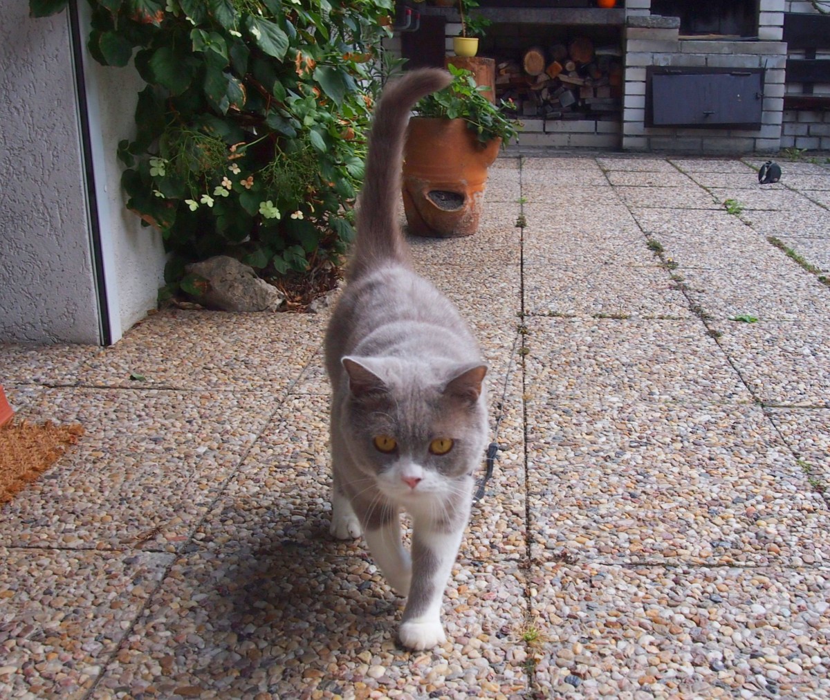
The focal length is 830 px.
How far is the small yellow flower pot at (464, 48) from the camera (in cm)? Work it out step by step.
Endpoints: (452, 46), (478, 46)
Physical size ≈ 23.0 cm
Apparent size = 478 − 452 = 26 px
Depth = focal length × physical size ÷ apparent size = 830 × 23.0 ÷ 26 = 734.2 cm
